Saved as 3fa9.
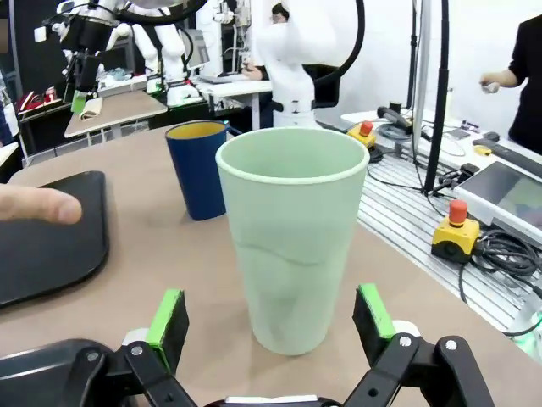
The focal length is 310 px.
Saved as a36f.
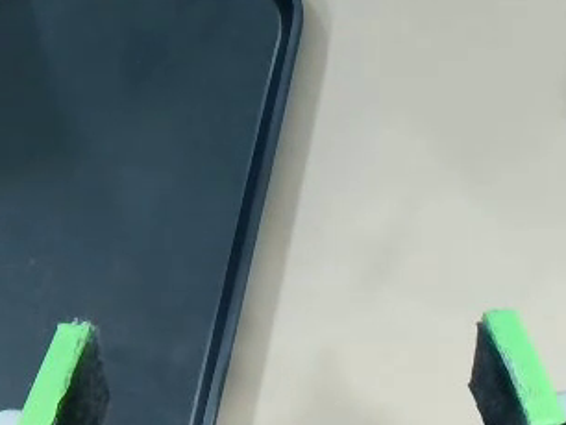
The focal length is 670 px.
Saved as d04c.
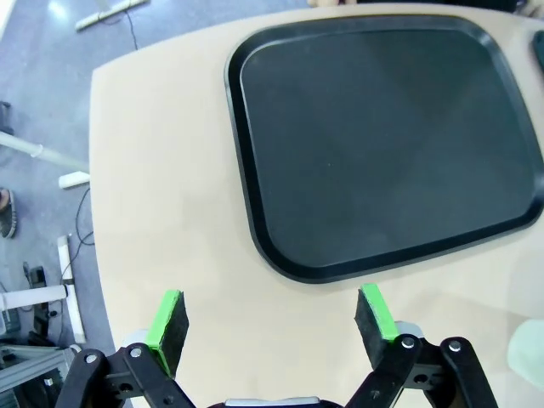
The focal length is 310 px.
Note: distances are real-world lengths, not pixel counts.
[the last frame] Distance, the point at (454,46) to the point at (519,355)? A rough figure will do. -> 15 inches.
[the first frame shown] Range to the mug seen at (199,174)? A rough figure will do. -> 14 inches.
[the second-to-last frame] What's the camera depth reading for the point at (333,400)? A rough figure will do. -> 11 inches.
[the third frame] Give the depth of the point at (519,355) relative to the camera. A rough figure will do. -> 10 inches.
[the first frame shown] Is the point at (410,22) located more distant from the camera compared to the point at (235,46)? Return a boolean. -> False
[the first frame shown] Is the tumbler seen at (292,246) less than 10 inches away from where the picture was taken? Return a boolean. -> True
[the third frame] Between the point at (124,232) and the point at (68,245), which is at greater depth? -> The point at (68,245).
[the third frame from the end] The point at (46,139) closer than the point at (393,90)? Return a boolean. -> False
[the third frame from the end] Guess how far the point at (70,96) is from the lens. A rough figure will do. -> 19 inches.
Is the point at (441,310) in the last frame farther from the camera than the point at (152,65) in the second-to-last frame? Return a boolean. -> False
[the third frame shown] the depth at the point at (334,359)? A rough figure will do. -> 11 inches.
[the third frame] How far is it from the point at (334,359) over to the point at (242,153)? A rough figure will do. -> 9 inches.
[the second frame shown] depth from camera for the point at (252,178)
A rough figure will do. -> 13 inches.
